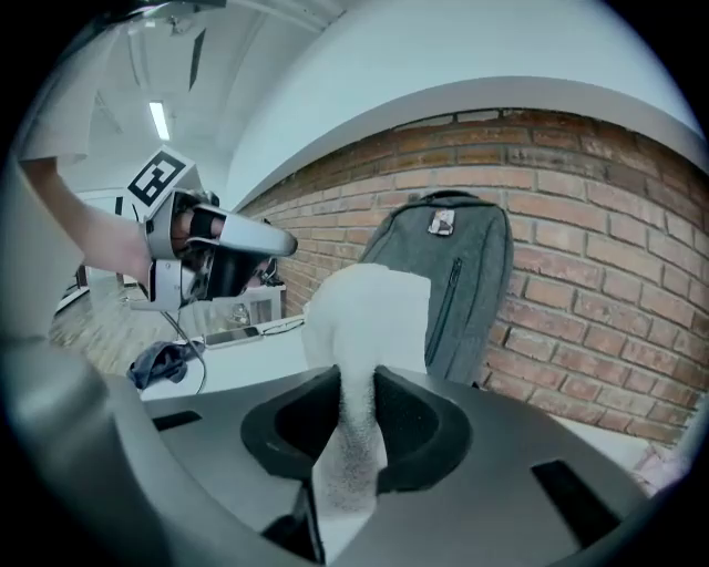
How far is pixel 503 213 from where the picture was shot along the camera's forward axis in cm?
22.0

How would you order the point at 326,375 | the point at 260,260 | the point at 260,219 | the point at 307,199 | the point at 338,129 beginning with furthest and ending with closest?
1. the point at 260,219
2. the point at 307,199
3. the point at 338,129
4. the point at 260,260
5. the point at 326,375

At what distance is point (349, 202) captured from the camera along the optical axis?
0.58 metres

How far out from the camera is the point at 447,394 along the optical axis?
0.200 feet

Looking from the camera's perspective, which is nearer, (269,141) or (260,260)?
(260,260)

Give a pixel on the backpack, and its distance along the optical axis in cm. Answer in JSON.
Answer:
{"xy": [466, 277], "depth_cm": 22.3}

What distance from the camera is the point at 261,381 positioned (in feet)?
0.94

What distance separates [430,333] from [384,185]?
455mm

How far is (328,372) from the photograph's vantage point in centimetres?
9.3

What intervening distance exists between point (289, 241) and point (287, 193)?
0.99m

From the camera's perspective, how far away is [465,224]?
25.8 cm

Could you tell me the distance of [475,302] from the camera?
8.16 inches

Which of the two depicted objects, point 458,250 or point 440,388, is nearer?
point 440,388

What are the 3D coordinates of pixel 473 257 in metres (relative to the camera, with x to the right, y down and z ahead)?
(0.179, -0.042, 0.229)

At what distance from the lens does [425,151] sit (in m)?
0.37

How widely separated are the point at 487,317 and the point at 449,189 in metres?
0.32

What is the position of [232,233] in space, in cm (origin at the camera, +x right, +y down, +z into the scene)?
(-11.8, -4.8, 13.2)

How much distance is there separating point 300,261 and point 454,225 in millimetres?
744

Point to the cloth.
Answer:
[371,321]
